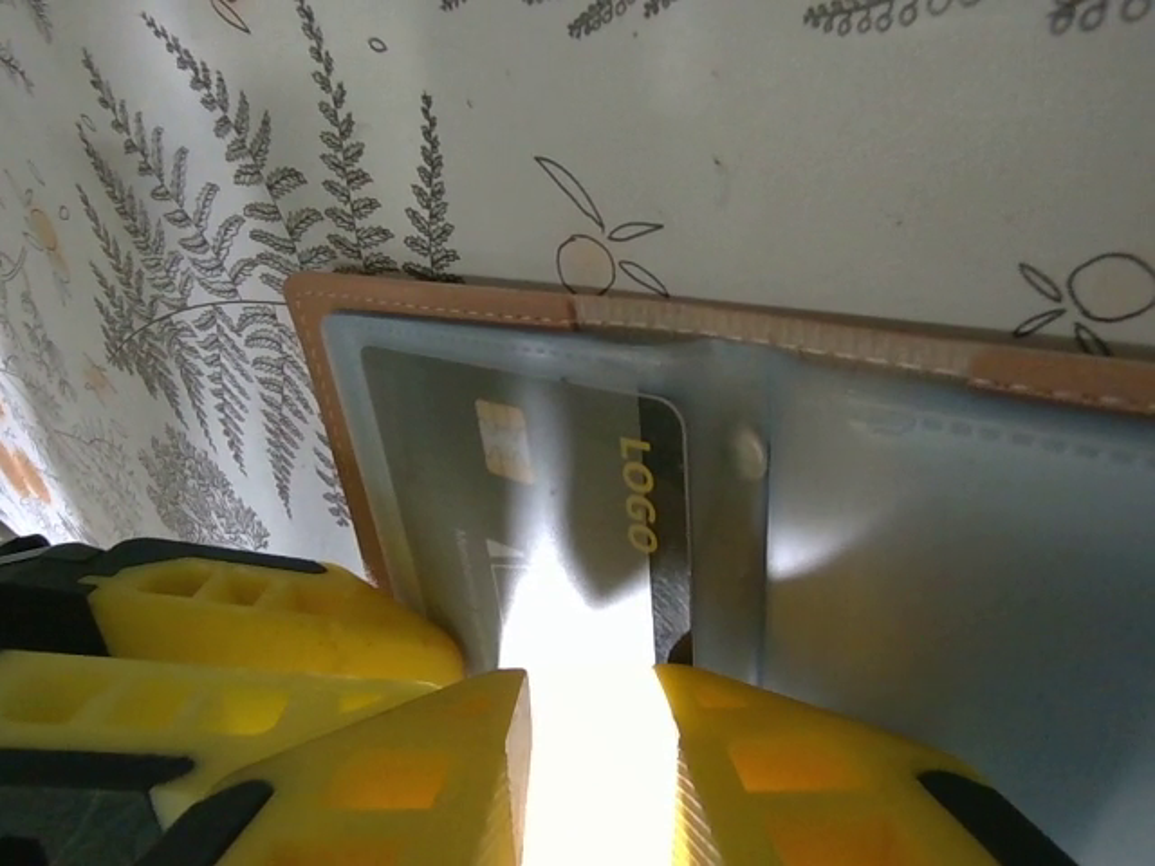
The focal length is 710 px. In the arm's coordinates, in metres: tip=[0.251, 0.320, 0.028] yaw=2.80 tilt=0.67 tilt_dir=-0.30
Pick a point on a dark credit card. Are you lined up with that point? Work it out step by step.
Dark credit card: pixel (515, 468)
Spot straight below the gripper: (632, 658)
Gap right in the picture: about -0.019 m
Gap up in the picture: about 0.026 m
Picture right, in the arm's axes = (cos(yaw), sin(yaw)) = (cos(2.80), sin(2.80)) = (-0.942, 0.335)
Picture up, in the arm's axes = (-sin(yaw), cos(yaw)) = (-0.335, -0.942)
Move = gap right * picture right + gap up * picture up = -0.019 * (-0.942, 0.335) + 0.026 * (-0.335, -0.942) = (0.009, -0.031) m
New position = tip + move = (0.251, 0.320) + (0.009, -0.031) = (0.260, 0.289) m
Length of the move = sqrt(0.009^2 + (-0.031)^2) = 0.032 m
Lined up (within 0.02 m)? 0.032 >= 0.02, so no
